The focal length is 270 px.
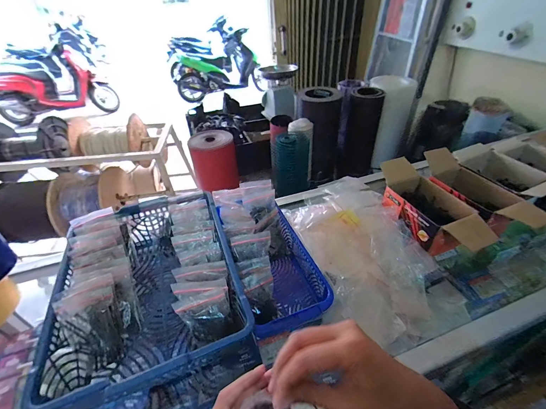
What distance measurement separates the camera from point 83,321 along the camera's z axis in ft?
1.112

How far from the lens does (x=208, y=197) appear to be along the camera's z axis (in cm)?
48.3

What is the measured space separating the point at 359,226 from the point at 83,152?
1.457 metres

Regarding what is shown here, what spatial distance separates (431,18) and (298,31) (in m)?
0.992

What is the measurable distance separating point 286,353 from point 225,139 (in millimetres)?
1305

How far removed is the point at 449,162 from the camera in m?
0.539

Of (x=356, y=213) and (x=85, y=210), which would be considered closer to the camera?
(x=356, y=213)

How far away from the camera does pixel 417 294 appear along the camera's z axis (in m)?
0.393

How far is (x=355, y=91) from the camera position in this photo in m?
1.493

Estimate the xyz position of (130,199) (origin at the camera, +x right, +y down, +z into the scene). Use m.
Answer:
(-0.757, -0.026, 1.444)

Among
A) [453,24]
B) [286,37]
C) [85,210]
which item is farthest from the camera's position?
[286,37]

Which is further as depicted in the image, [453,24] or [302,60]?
[302,60]

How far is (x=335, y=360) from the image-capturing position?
0.194 meters

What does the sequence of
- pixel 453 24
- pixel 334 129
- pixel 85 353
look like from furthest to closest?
1. pixel 453 24
2. pixel 334 129
3. pixel 85 353

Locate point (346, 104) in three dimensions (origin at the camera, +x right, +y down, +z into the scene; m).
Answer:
(0.412, -0.560, 1.528)

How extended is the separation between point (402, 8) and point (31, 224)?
2.698 metres

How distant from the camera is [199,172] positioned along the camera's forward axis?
137.2 centimetres

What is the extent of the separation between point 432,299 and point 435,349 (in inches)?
9.67

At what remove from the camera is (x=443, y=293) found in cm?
56.1

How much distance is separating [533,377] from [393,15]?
2.306 m

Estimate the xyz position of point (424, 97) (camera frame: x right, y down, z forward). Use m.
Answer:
(1.269, -0.894, 2.277)

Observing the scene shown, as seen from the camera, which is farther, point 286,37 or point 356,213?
point 286,37

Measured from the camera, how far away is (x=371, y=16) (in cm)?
233.1
